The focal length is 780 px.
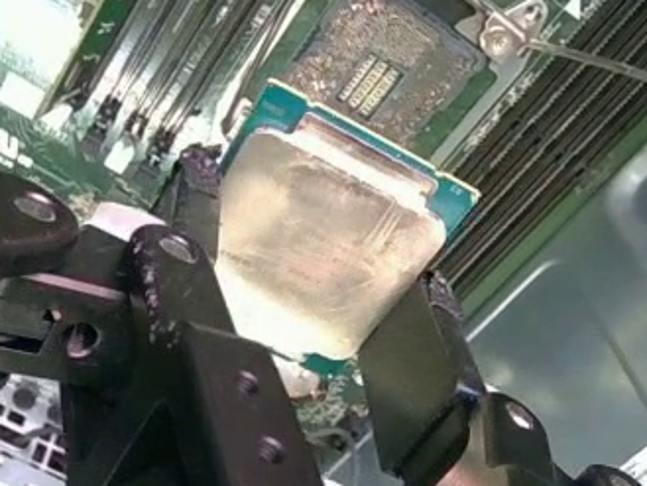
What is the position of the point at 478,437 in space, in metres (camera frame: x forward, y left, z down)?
(0.114, -0.022, 0.028)

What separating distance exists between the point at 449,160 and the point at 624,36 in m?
0.07

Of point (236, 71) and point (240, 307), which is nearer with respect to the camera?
point (240, 307)

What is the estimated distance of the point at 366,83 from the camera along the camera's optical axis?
0.26m

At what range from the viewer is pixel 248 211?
14.2 cm

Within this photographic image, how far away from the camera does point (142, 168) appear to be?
0.855 ft

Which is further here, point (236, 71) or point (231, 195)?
point (236, 71)

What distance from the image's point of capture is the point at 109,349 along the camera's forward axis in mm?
104

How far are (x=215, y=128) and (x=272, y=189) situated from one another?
0.13 metres

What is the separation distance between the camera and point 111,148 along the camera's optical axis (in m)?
0.26

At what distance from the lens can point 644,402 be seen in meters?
0.22

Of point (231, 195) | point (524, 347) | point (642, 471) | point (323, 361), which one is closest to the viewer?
point (231, 195)

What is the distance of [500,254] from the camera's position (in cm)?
29.6

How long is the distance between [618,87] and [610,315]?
7.5cm

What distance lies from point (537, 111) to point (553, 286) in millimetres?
61

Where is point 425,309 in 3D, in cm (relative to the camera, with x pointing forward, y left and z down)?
(14.7, -1.9, 1.3)

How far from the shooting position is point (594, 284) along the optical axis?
0.27m

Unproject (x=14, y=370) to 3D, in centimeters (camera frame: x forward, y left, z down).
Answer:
(9.7, 4.0, 1.7)

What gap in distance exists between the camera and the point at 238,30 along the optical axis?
0.25 metres

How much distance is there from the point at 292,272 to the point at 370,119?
128 mm

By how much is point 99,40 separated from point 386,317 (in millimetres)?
133

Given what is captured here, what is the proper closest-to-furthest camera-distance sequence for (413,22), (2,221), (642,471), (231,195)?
(2,221), (231,195), (642,471), (413,22)

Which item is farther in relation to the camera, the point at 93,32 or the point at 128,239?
the point at 93,32
